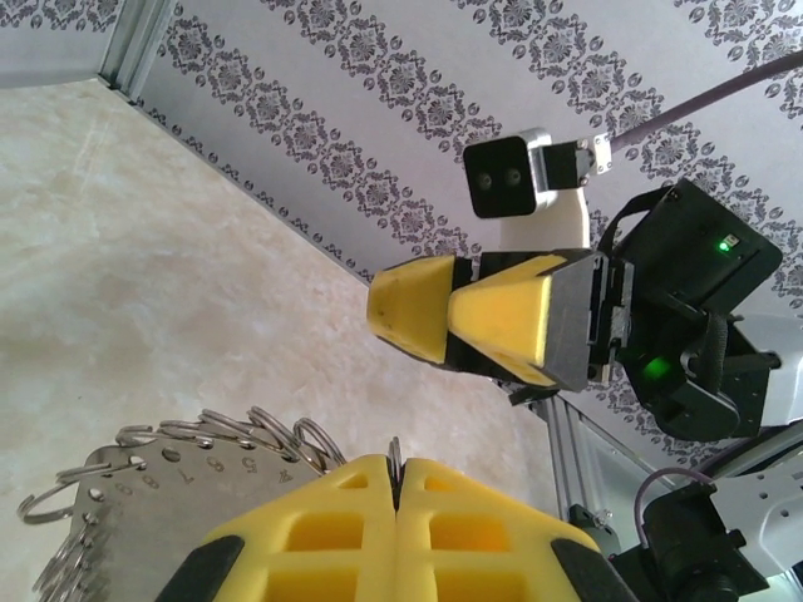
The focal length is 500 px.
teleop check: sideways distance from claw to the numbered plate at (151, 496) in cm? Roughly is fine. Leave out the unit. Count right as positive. -5
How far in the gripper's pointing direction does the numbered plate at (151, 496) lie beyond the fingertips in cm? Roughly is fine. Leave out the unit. 1
